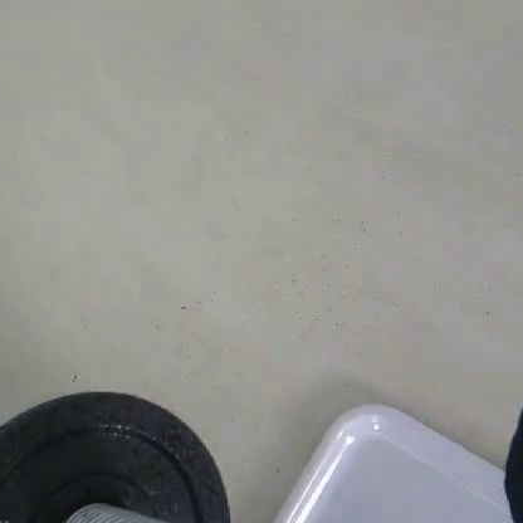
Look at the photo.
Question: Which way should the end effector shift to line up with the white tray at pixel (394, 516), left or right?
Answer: right

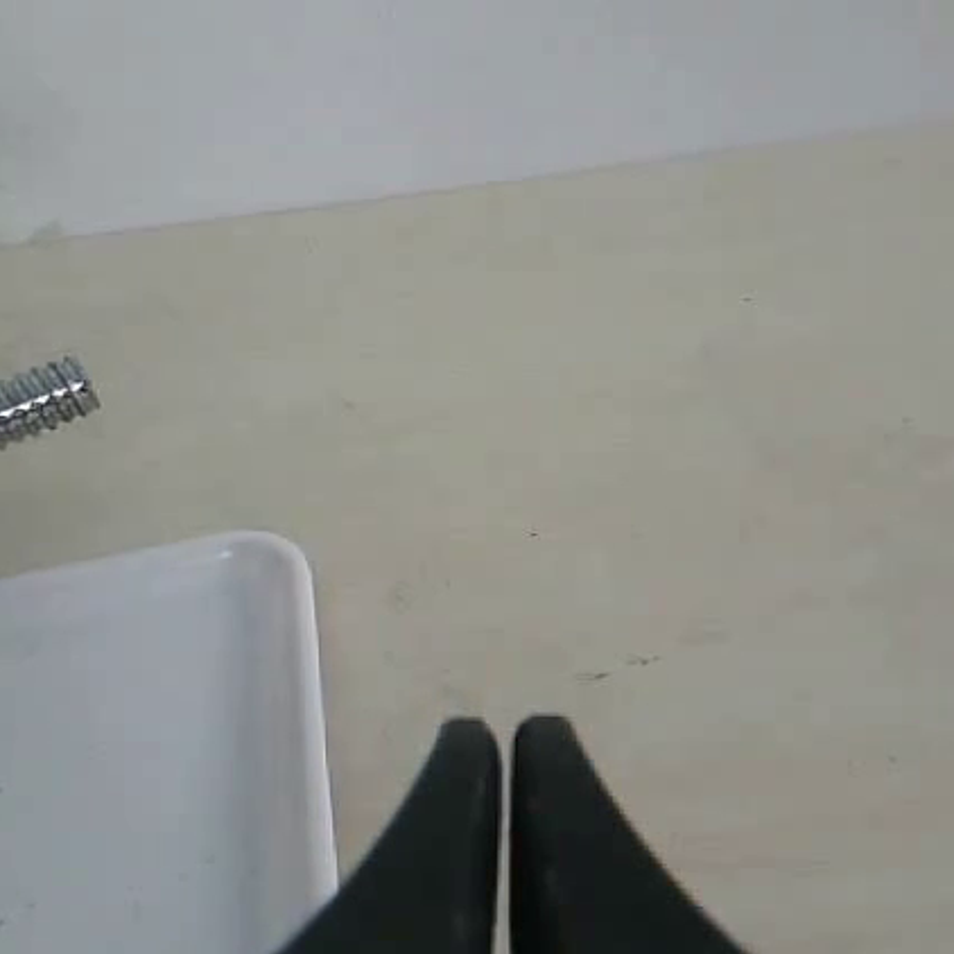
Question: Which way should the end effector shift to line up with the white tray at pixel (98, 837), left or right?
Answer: left

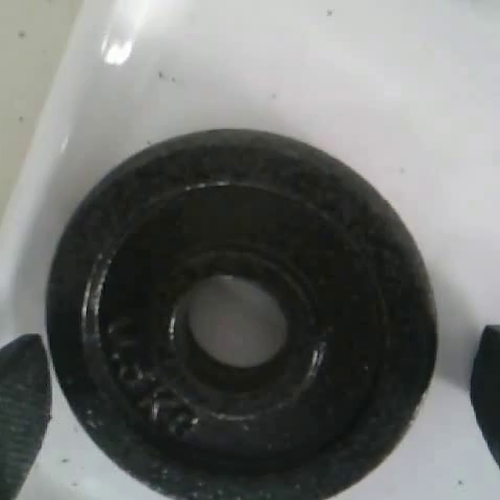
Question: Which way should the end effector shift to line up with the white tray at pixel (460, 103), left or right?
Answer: right

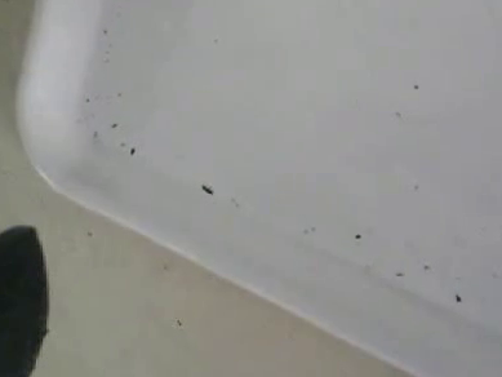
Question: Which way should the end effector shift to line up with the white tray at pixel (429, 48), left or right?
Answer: right

